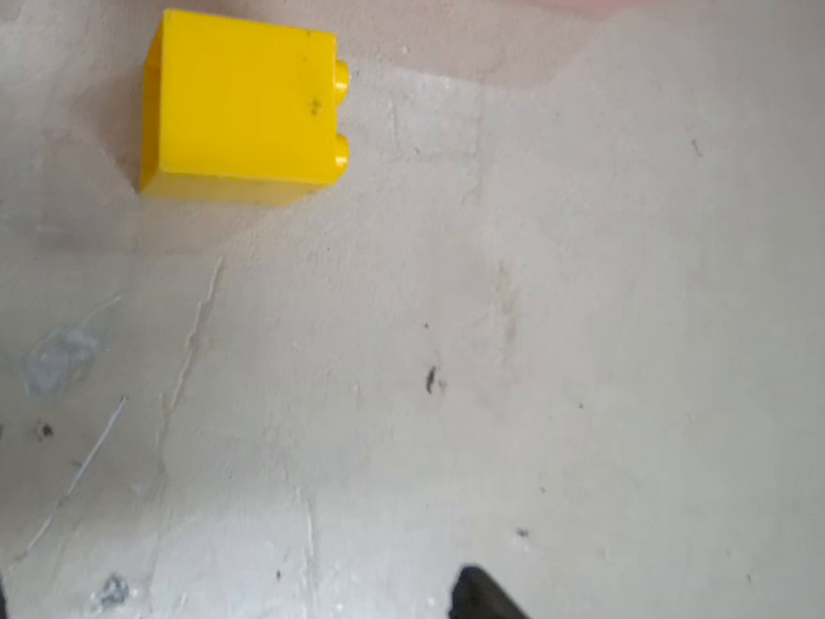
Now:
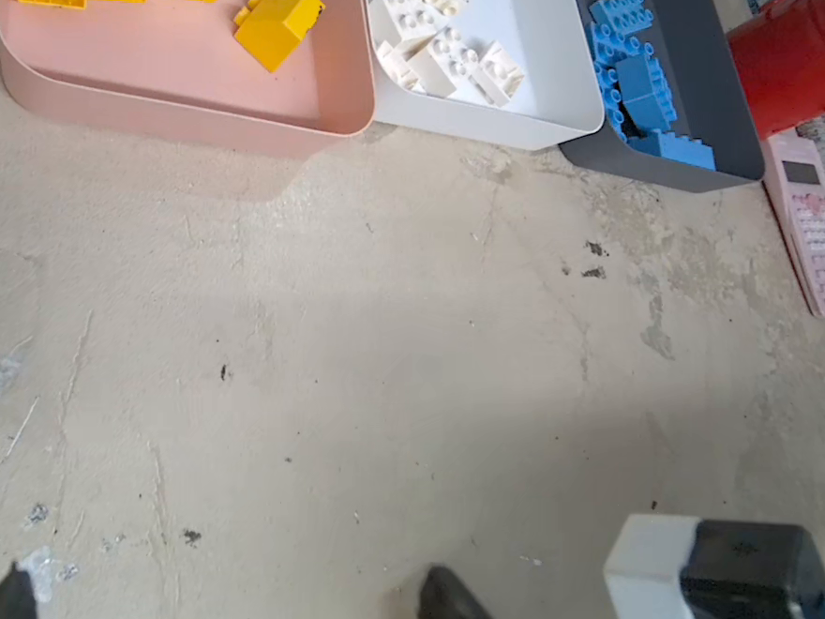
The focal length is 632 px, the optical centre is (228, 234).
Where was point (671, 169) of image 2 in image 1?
out of view
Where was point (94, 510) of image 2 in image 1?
[203, 593]
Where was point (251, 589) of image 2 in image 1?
out of view
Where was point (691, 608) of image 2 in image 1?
out of view
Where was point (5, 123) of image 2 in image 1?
out of view
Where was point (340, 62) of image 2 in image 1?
out of view
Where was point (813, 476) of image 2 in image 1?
out of view
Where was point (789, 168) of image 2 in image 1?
out of view
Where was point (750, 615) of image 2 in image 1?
out of view
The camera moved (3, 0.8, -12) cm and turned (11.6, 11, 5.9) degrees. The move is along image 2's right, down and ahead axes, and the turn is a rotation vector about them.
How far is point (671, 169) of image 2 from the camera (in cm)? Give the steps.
Match in image 1: out of view, so can't triangulate
Depth by eye ≈ 44.3 cm
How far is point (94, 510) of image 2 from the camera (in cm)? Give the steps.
Match in image 1: (203, 593)
Lens distortion: small, but non-square pixels can throw off triangulation
Depth by eye ≈ 24.8 cm
